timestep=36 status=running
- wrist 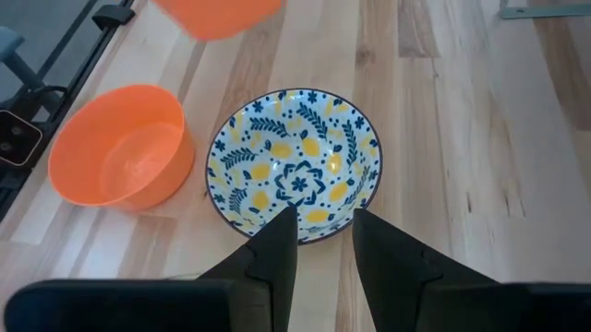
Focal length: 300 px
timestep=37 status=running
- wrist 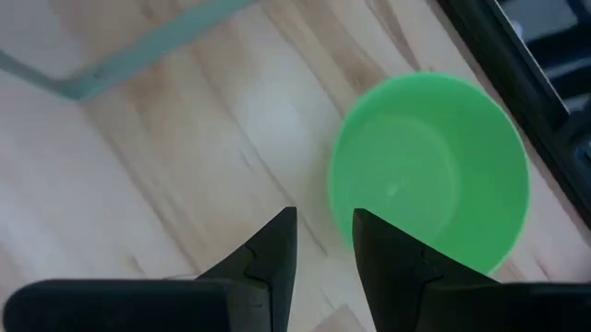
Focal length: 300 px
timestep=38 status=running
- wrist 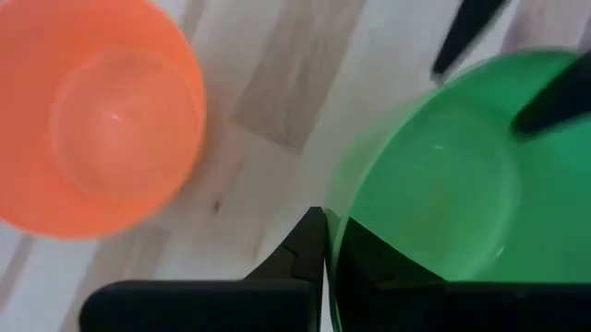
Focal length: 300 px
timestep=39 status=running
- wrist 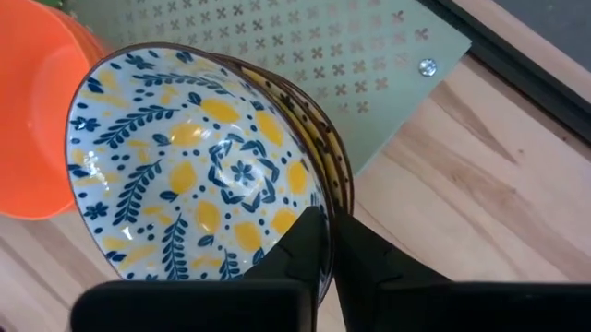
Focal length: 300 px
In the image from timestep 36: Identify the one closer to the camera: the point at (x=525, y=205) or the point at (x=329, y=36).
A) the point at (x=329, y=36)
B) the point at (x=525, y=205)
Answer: B
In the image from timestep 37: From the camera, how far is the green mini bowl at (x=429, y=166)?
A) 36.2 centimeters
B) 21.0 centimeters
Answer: B
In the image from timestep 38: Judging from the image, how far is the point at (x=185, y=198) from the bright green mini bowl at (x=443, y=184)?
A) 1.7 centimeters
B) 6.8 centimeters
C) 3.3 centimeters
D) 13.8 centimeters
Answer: D
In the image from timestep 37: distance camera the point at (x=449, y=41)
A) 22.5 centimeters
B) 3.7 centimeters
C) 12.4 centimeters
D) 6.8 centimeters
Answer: A
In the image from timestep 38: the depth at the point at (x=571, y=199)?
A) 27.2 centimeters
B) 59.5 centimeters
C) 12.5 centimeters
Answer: C
